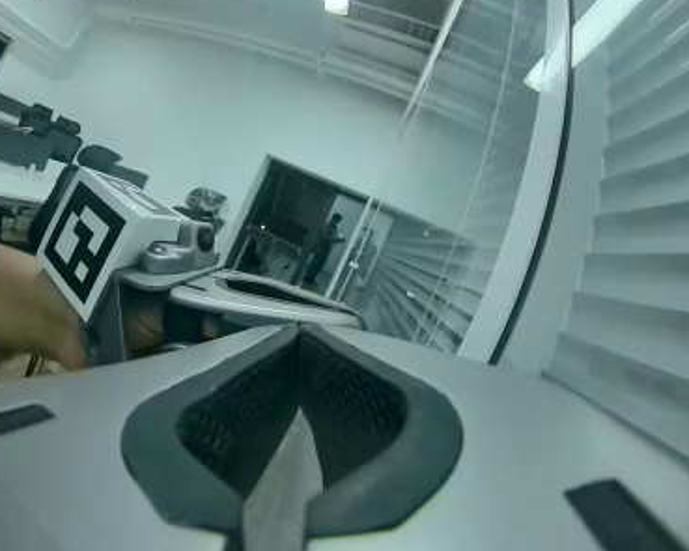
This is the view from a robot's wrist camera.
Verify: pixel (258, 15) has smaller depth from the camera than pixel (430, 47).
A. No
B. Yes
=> A.
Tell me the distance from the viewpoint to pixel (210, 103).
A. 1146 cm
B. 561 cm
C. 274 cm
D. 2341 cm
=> C.
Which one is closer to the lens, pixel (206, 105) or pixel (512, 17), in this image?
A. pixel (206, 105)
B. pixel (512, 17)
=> B.
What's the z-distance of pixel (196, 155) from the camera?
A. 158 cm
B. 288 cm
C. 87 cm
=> B.
